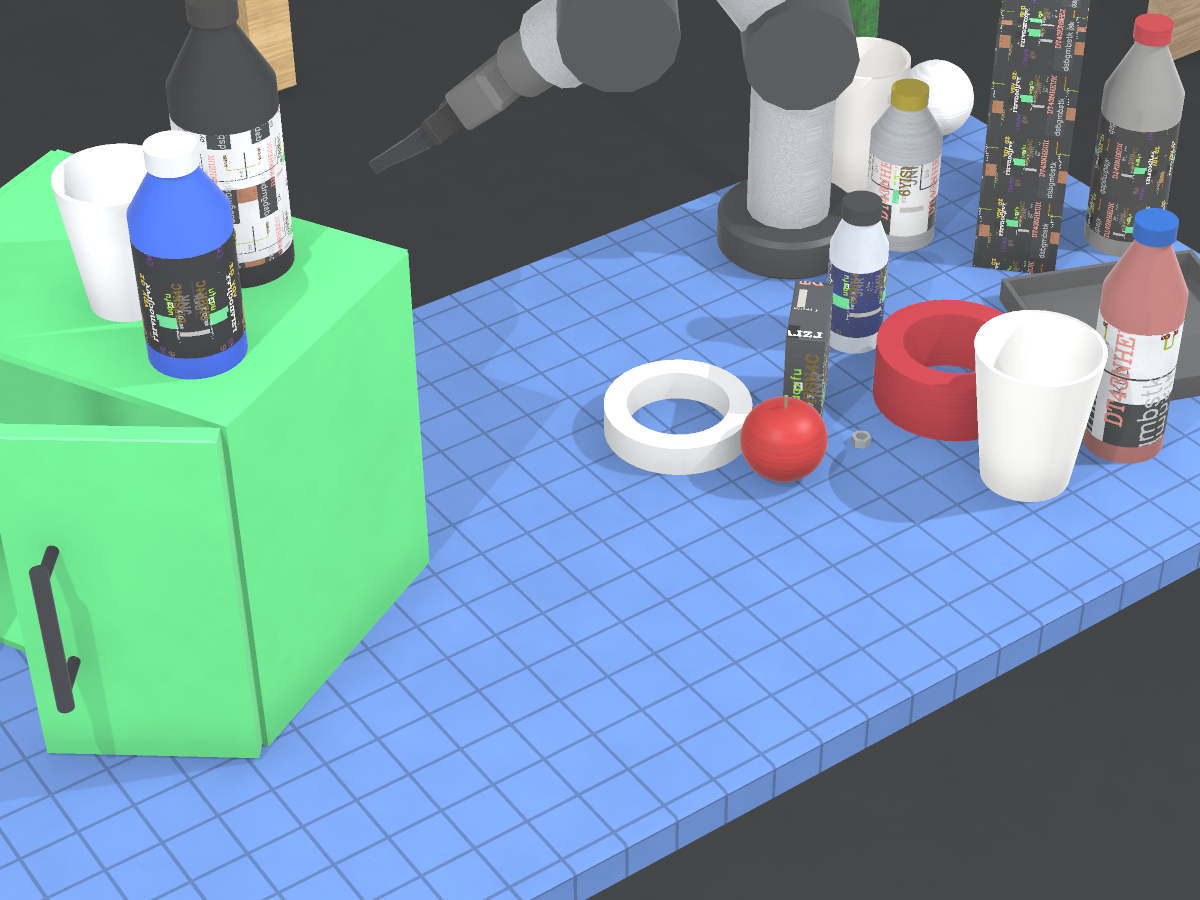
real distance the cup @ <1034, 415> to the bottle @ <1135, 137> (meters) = 0.35
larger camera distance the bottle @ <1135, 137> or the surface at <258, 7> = surface at <258, 7>
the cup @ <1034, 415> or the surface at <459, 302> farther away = surface at <459, 302>
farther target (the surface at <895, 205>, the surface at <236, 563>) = surface at <895, 205>
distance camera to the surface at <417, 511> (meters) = 1.61
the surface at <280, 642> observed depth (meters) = 1.48
